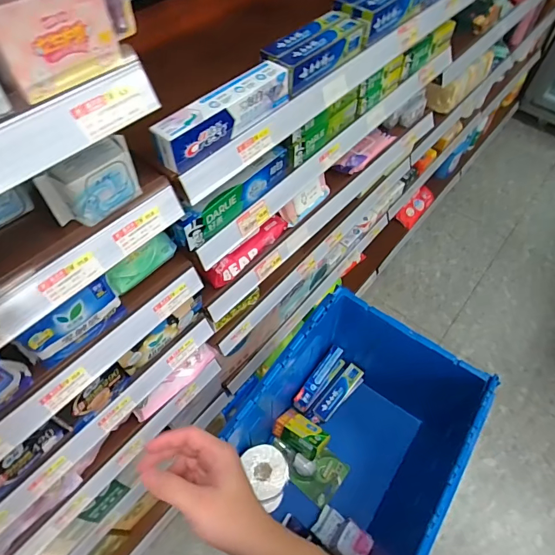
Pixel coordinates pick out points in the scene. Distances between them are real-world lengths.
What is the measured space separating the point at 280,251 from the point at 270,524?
1.913 ft

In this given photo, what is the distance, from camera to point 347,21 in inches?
25.66

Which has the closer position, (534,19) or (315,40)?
(315,40)

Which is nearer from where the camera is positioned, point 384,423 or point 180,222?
point 180,222

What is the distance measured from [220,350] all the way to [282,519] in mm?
490

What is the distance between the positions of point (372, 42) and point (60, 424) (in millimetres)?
831

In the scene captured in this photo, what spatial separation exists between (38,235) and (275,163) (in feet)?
1.25

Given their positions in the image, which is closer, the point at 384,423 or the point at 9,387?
the point at 9,387

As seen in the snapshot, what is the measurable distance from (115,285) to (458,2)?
95.2 centimetres

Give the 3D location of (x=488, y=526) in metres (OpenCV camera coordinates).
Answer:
(0.793, 0.935, 1.476)

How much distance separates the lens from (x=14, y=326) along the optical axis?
40.1 centimetres

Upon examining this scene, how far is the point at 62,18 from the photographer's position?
29.8cm

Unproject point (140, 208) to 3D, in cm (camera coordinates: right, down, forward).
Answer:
(-16.3, -8.2, 46.6)

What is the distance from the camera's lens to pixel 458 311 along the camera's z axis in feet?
6.92

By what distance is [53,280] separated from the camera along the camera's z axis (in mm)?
416

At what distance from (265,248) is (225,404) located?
2.050 ft

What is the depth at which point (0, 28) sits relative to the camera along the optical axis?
274mm

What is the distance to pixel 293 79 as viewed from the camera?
579 mm

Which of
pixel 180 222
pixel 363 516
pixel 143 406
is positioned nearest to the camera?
pixel 180 222

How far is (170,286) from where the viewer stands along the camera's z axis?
2.035ft

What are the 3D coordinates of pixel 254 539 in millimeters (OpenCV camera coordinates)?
(-21, 235, 351)

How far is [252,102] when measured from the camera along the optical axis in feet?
1.75

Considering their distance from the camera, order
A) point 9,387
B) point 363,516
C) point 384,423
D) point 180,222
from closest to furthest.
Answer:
point 9,387
point 180,222
point 363,516
point 384,423
